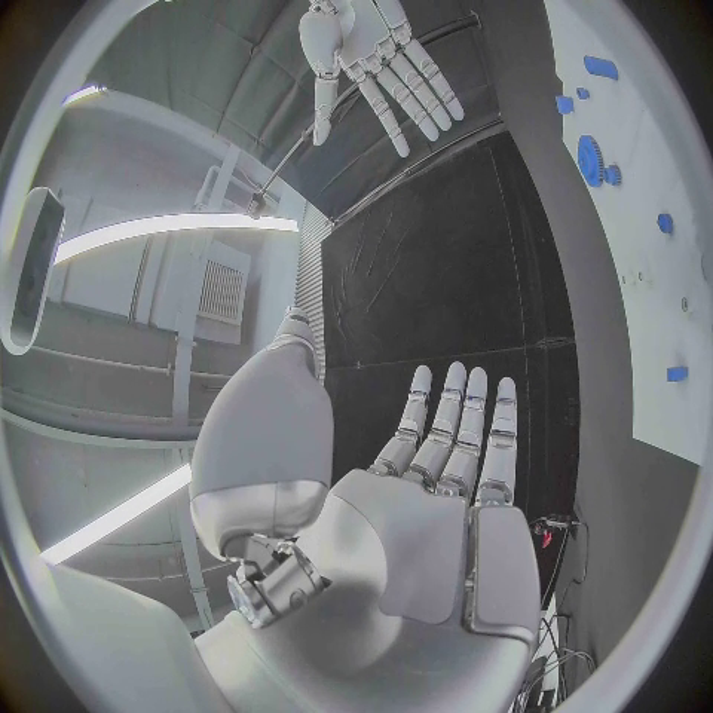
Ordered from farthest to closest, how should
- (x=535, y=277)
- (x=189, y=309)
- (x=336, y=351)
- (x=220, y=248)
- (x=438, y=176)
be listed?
1. (x=220, y=248)
2. (x=189, y=309)
3. (x=336, y=351)
4. (x=438, y=176)
5. (x=535, y=277)

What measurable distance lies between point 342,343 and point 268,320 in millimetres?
1241

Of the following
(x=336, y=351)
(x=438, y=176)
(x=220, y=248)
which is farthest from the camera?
(x=220, y=248)

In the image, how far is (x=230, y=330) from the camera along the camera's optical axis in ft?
7.076

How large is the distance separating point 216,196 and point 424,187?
2163 mm

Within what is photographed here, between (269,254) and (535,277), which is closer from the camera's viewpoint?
(535,277)

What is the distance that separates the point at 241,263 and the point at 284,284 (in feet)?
2.453

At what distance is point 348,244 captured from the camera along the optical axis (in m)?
1.268

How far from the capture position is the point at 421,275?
0.870m

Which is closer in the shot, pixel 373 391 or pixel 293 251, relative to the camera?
pixel 373 391

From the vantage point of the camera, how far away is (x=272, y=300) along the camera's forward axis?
80.41 inches

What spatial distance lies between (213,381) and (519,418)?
2.460 metres

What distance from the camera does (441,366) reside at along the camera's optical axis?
787 mm

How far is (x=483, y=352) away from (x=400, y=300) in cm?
44.4

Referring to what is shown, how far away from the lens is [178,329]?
4.850 ft

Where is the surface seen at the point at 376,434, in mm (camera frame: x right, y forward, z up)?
(92, 1011, -320)

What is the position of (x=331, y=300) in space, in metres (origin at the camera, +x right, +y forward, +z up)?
(-0.187, 1.370, 0.318)

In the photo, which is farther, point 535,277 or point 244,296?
point 244,296

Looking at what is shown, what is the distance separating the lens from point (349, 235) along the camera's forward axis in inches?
49.59

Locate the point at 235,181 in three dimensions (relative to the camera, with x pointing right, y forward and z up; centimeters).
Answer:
(-153.8, 188.3, 175.4)

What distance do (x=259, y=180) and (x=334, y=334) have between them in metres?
2.108

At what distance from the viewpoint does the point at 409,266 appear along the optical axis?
91.9cm

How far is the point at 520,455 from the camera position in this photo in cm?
52.4
